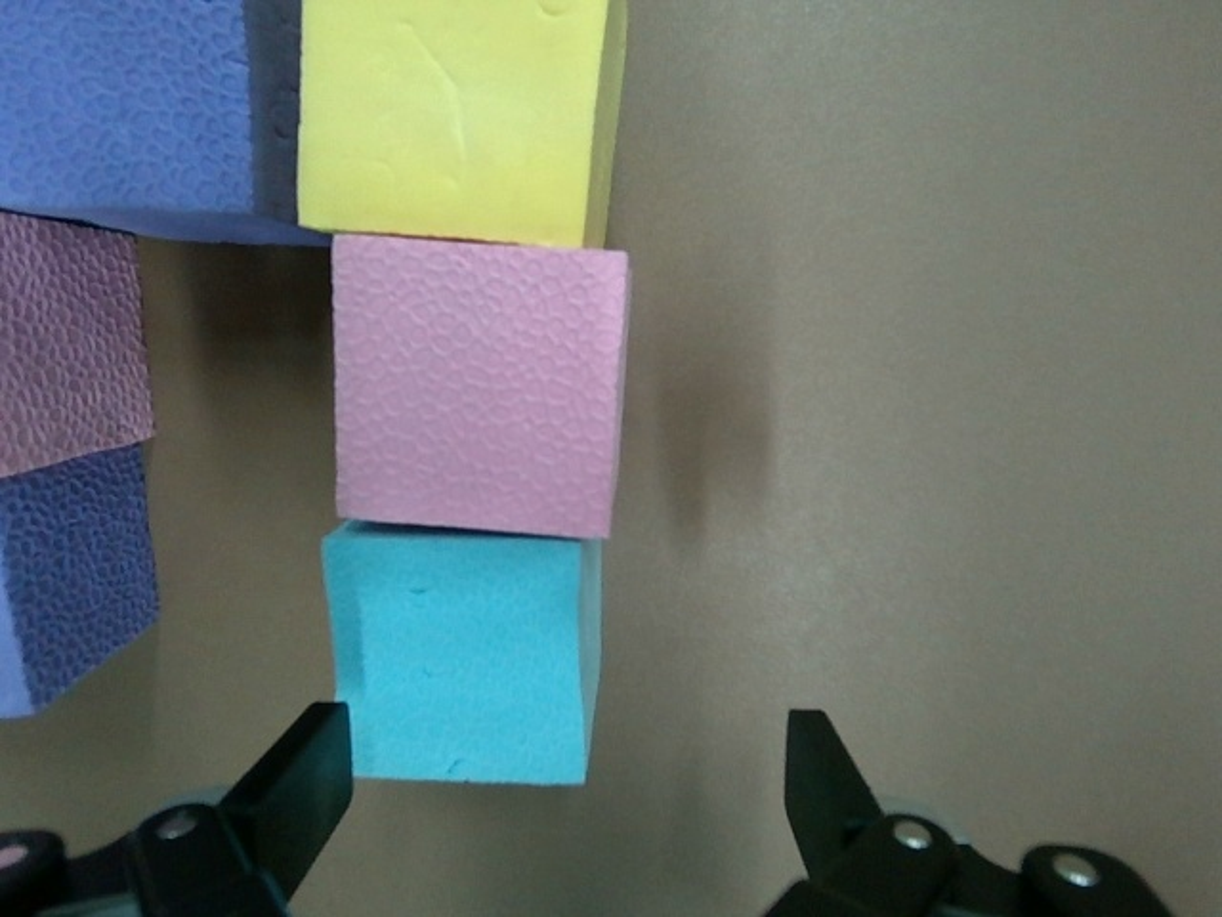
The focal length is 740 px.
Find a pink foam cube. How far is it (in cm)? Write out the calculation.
Position in the image: (478, 352)
Edge pixels: (336, 378), (622, 396)
Size in the image = √((622 − 336)² + (396 − 378)²) = 287 px
Physical size ≈ 5.9 cm
Depth = focal length × physical size ÷ size in the image = 740 × 5.9 ÷ 287 = 15.2 cm
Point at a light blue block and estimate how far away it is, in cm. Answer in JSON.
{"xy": [468, 631], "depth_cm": 16.1}
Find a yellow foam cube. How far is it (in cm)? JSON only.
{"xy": [461, 119], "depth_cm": 14.4}
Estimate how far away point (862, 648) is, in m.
0.22
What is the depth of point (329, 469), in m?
0.22
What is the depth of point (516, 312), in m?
0.15
